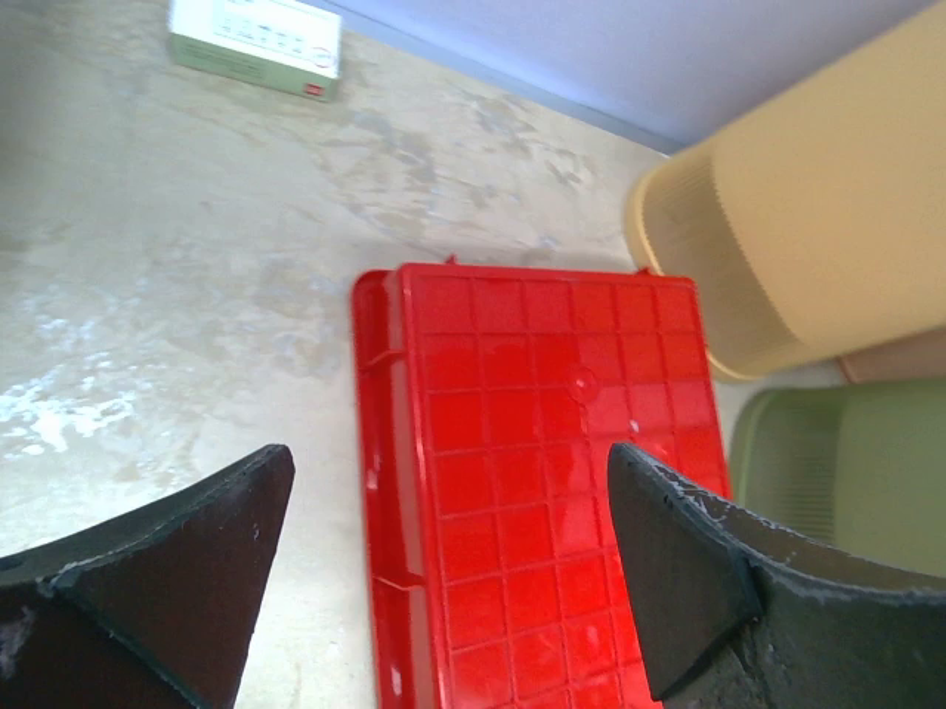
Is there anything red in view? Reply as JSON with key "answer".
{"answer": "yes"}
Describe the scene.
A red plastic container with a grid-patterned face lies on a pale, mottled surface, with two dark gripper fingers in the foreground. To the right are a tan container and a green one, both partly out of view. A small white and green box sits near the top left, and a pale bluish surface runs along the top.
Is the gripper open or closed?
It's open.
Looking at this photo, what's the depth of the small white box @ (253,40)? Use mm. Digits only.
401
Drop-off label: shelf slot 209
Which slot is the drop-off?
Shelf slot 209
